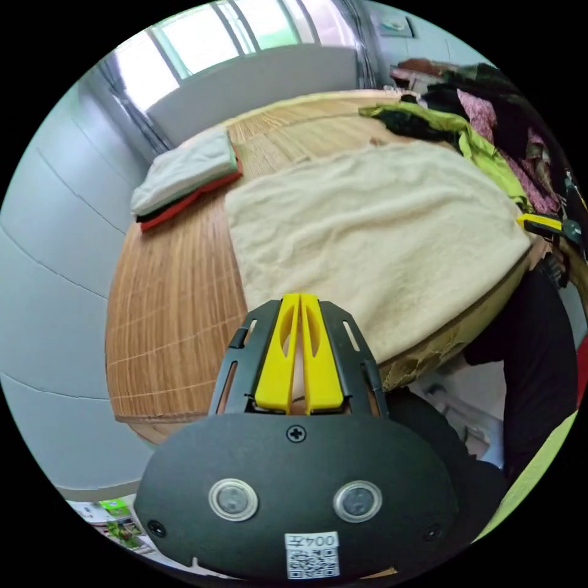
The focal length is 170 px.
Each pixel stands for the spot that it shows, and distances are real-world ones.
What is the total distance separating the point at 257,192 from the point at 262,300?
0.659 ft

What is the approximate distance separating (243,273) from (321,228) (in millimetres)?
111

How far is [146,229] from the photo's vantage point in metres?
0.35

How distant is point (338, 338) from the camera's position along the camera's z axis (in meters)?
0.09

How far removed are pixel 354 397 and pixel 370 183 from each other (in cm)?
29.7

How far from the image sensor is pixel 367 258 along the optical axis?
0.18 metres

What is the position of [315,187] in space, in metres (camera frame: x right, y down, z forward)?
(0.032, -0.174, 0.237)

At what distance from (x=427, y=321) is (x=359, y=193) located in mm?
195

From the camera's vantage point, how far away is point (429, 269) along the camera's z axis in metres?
0.16

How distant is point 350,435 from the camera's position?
0.04m

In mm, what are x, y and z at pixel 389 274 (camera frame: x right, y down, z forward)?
(99, -27, 165)

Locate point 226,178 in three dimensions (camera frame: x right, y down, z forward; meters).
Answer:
(-0.165, -0.289, 0.336)

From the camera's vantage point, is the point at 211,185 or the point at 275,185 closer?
the point at 275,185

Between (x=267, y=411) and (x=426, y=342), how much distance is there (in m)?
0.18

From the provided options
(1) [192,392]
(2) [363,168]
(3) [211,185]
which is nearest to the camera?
(1) [192,392]

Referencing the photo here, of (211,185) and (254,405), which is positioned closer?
(254,405)

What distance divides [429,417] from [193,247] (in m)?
0.44

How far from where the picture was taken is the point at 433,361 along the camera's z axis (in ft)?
0.55

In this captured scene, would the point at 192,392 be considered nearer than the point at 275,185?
Yes

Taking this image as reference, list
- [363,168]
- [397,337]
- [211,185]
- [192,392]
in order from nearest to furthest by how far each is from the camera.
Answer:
[397,337]
[192,392]
[363,168]
[211,185]

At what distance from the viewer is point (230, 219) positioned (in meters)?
0.24

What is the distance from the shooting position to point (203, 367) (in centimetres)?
19.0

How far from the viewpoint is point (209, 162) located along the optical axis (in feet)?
1.05
